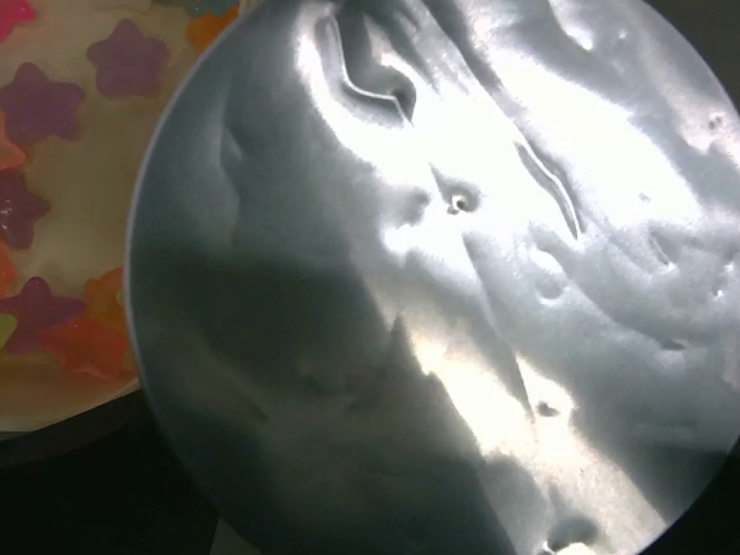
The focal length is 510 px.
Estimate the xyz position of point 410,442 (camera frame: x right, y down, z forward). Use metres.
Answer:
(0.005, 0.020, 0.061)

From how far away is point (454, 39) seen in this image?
6.3cm

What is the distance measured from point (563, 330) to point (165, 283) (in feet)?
0.164

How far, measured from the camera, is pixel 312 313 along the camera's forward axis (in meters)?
0.061

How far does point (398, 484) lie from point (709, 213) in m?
0.053

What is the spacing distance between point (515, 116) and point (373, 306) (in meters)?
0.029

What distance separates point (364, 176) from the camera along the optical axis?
0.198 ft

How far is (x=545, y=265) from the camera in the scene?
6.2 centimetres

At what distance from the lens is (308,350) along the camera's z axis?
0.201 ft

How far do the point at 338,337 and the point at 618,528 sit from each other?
0.150 feet

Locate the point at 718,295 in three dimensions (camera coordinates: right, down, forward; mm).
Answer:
(46, 2, 64)

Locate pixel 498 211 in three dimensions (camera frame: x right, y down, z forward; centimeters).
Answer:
(1.6, -0.8, 6.2)

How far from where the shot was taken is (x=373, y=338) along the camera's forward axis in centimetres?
6.1

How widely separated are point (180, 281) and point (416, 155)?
0.108 ft

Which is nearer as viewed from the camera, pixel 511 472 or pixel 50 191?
pixel 511 472

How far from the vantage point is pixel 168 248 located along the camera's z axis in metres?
0.063

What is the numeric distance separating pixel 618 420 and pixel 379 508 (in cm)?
3.3

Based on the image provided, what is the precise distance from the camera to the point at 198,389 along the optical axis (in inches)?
2.49

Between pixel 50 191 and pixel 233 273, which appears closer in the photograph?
pixel 233 273

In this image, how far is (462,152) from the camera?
6.2 centimetres

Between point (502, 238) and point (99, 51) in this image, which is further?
point (99, 51)
